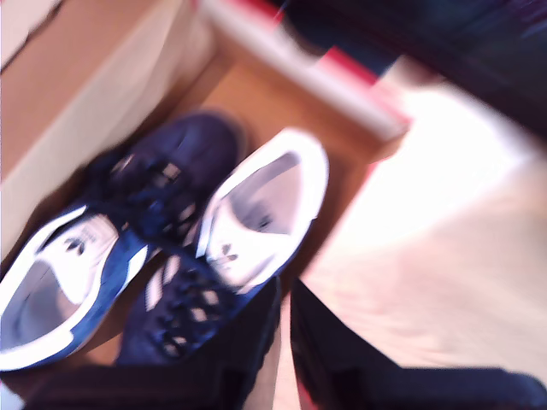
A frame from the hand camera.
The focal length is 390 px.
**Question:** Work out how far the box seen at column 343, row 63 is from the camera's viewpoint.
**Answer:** 285 millimetres

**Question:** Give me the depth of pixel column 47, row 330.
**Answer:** 309 millimetres

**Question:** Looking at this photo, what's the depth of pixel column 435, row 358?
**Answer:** 346 millimetres

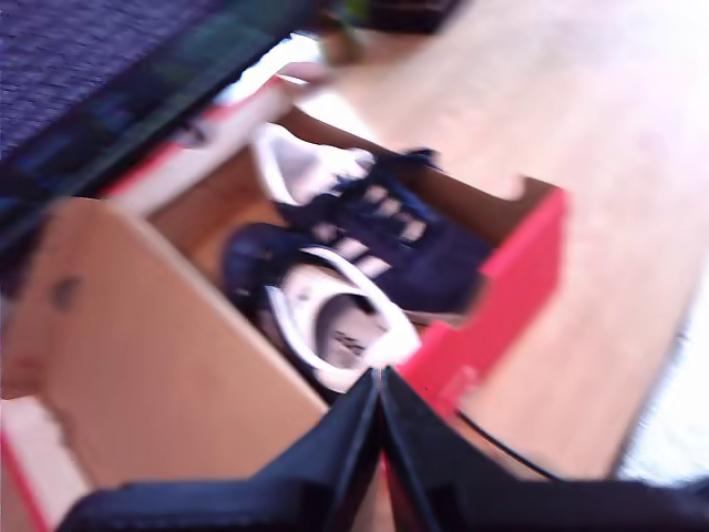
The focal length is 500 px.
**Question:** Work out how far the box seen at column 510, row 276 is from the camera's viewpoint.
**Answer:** 316 millimetres

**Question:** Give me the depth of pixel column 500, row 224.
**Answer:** 392 millimetres

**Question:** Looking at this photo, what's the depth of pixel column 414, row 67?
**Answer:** 621 millimetres

